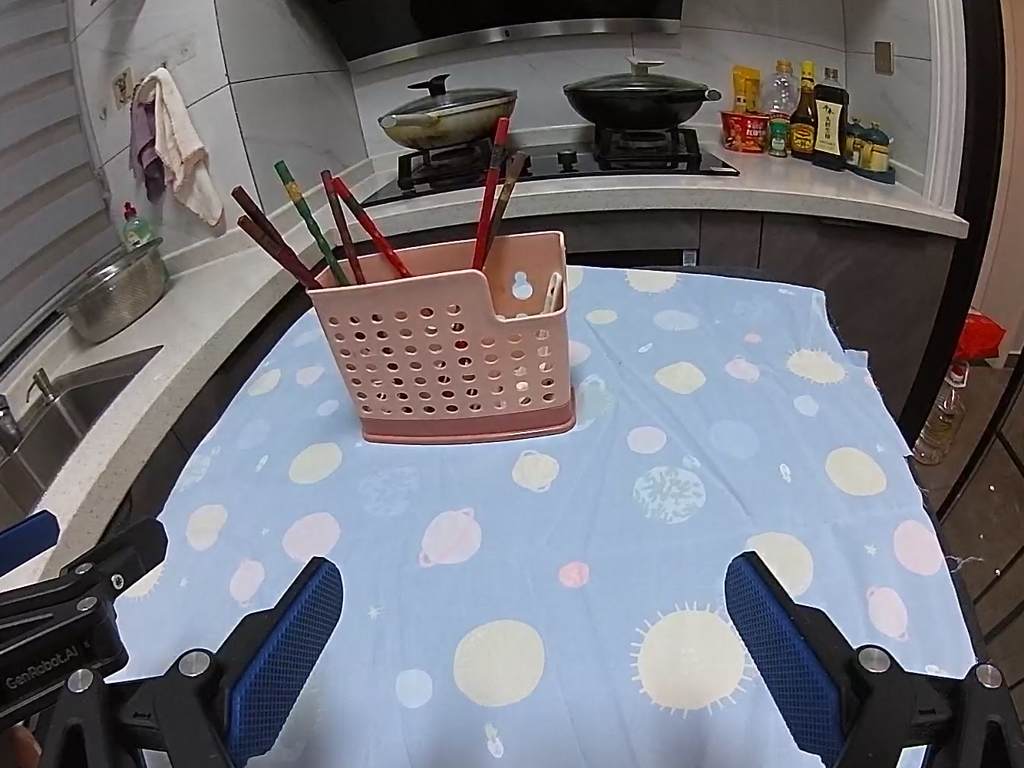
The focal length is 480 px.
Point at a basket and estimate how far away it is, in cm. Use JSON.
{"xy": [431, 366], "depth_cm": 34.1}
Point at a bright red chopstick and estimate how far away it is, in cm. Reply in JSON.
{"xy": [503, 123], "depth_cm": 28.2}
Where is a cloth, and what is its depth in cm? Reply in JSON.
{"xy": [180, 147], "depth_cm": 60.4}
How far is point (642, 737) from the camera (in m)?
0.205
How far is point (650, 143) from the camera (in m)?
0.898
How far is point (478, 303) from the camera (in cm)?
30.6
